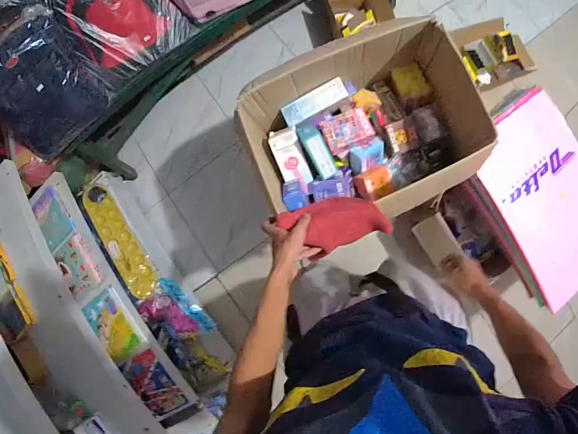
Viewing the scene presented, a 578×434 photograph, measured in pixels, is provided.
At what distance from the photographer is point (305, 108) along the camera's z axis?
82.8 cm

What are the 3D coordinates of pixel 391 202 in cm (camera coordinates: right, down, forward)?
(20.4, -2.8, 70.0)

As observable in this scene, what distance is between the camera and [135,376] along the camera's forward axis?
1.00 meters

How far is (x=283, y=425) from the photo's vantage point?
0.984 ft

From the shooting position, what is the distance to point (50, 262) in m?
0.79

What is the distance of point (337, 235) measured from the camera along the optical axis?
669mm

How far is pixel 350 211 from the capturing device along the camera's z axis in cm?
67.0

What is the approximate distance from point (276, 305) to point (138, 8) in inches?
35.46

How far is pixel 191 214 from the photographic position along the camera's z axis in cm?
148.3

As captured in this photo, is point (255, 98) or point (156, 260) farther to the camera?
point (156, 260)

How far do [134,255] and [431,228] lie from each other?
3.400 ft

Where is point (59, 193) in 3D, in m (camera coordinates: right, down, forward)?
(-0.778, -0.069, 1.047)

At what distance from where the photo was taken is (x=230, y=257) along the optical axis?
1.46 meters

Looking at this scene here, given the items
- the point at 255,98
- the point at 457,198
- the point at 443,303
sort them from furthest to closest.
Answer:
1. the point at 457,198
2. the point at 255,98
3. the point at 443,303

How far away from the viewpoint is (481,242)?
1226 millimetres

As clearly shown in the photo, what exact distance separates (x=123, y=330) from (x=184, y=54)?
2.950 ft

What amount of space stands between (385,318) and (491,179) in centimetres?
66.4

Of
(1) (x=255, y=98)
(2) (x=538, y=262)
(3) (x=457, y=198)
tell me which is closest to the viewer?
(1) (x=255, y=98)

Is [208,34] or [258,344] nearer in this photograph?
[258,344]

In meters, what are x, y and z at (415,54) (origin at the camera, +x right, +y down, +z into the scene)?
(0.313, -0.396, 0.788)

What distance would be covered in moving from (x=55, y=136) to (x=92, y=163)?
1.341 ft

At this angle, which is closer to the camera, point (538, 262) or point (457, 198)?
point (538, 262)

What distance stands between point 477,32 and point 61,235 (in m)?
1.77
